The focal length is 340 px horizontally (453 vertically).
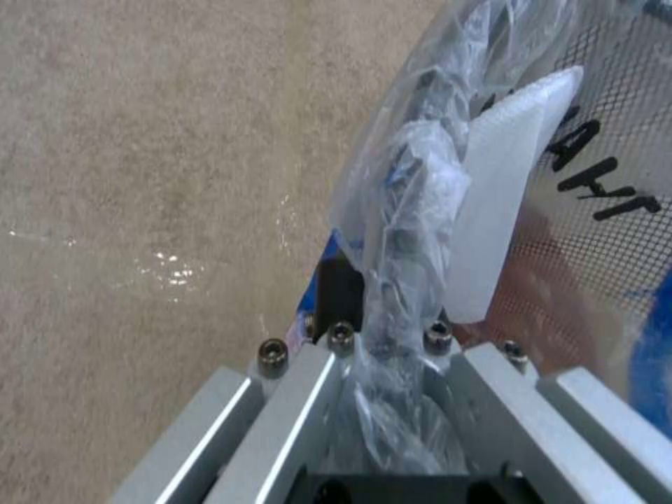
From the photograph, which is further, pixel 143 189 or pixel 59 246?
pixel 143 189

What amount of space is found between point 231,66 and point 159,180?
0.181 metres

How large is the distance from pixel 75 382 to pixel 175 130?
252 millimetres

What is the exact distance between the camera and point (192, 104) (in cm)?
47.6

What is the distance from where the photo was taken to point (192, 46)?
51.3 centimetres

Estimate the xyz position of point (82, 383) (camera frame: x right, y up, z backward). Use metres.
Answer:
(-0.248, -0.100, -0.334)

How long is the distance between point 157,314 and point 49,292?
0.350 feet

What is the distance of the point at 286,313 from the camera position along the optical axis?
411mm

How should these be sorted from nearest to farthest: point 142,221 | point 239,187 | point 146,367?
point 146,367
point 142,221
point 239,187

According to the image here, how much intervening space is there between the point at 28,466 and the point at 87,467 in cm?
4.6

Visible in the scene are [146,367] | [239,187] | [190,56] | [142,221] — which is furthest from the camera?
[190,56]

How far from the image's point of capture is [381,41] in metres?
0.625

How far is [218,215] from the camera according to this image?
1.412 feet

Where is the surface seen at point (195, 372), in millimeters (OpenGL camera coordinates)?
(-148, -99, -364)

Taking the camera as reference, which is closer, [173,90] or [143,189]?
[143,189]

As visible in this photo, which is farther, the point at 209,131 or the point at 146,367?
the point at 209,131

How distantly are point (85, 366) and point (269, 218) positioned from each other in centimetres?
22.9

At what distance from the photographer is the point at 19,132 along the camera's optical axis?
0.401 metres

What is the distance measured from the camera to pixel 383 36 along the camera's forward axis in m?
0.632

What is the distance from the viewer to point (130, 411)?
337 mm

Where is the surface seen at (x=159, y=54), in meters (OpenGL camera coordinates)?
(-0.252, 0.209, -0.491)

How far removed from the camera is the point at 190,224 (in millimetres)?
417

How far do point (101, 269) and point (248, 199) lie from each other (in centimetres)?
17.5
